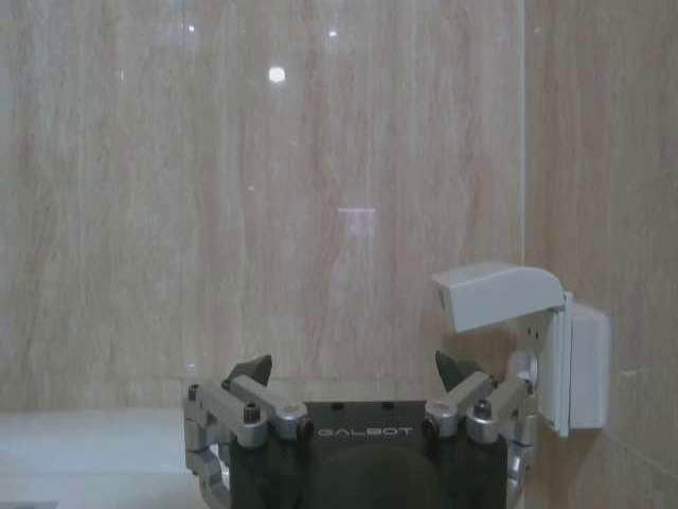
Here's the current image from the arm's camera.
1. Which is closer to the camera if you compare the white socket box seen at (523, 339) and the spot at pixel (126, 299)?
The white socket box seen at (523, 339)
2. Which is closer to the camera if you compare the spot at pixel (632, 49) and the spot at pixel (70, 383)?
The spot at pixel (632, 49)
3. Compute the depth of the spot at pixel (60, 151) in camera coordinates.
18 in
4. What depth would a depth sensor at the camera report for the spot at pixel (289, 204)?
18 in
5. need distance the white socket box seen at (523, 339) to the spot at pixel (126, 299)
20 in
